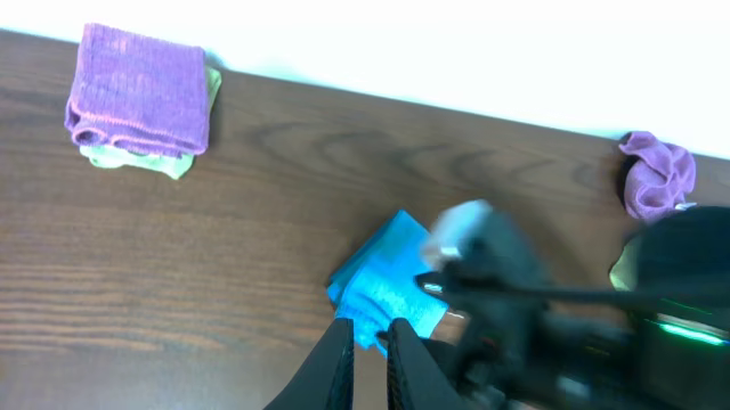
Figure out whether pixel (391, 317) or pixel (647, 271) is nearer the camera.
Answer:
pixel (647, 271)
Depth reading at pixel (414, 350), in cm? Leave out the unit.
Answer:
7.3
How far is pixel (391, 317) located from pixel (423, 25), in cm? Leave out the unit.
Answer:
35.5
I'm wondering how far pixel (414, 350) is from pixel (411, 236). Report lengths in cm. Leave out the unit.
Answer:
37.6
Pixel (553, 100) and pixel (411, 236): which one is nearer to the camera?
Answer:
pixel (411, 236)
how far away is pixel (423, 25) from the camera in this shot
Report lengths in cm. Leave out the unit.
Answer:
46.1
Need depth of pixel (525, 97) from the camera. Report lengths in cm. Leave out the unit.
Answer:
58.6
